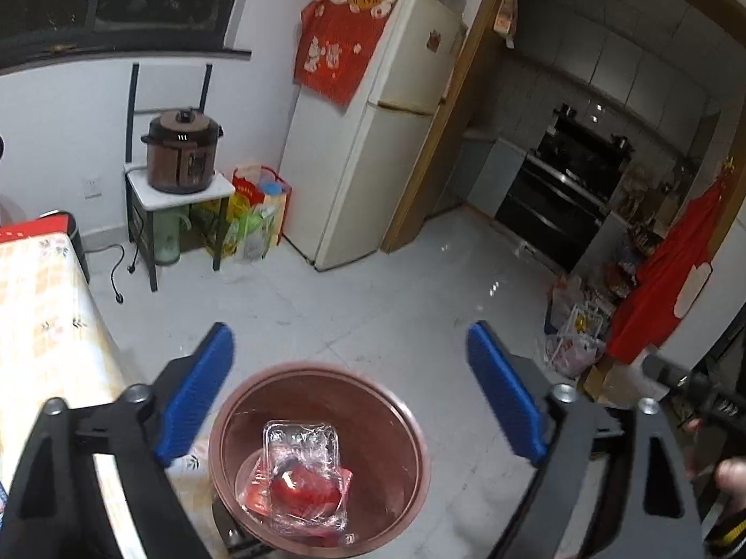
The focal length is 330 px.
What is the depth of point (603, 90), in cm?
207.1
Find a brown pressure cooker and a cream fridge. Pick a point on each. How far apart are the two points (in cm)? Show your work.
Brown pressure cooker: pixel (180, 138), depth ≈ 94.8 cm
Cream fridge: pixel (346, 167), depth ≈ 136.9 cm
Difference across the image ≈ 54.5 cm
Depth difference = 136.9 − 94.8 = 42.1 cm
Distance = √(difference across the image² + depth difference²) = √(54.5² + 42.1²) = 68.9 cm
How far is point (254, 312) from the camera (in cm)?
132.3
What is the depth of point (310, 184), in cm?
155.1
